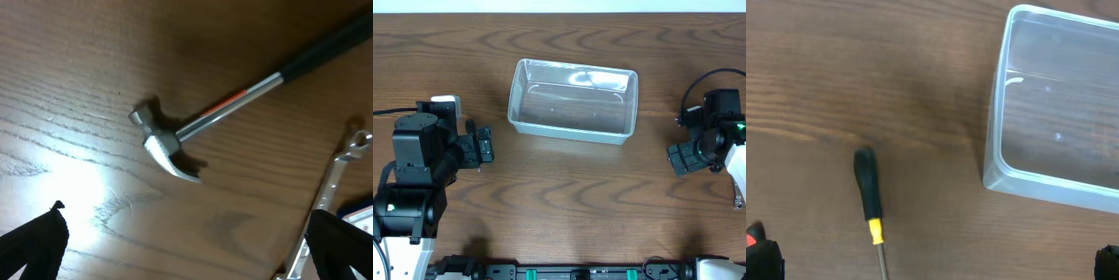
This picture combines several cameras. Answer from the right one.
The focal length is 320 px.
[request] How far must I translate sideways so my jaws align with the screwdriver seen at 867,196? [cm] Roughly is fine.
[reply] It comes to 7cm left.
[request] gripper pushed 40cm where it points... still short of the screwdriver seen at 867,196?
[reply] No.
